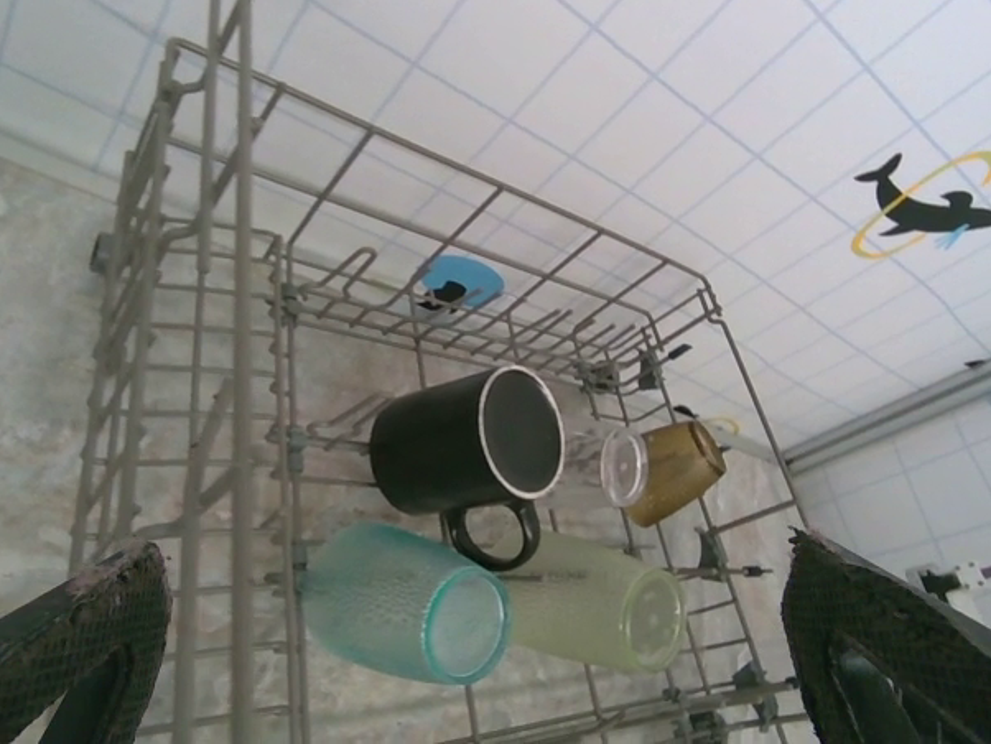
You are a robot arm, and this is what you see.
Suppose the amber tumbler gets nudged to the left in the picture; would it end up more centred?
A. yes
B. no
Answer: A. yes
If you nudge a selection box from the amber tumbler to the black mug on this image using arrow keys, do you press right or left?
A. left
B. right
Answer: A. left
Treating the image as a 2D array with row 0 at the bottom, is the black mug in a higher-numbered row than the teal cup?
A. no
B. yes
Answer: B. yes
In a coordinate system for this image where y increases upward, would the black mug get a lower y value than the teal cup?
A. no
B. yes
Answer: A. no
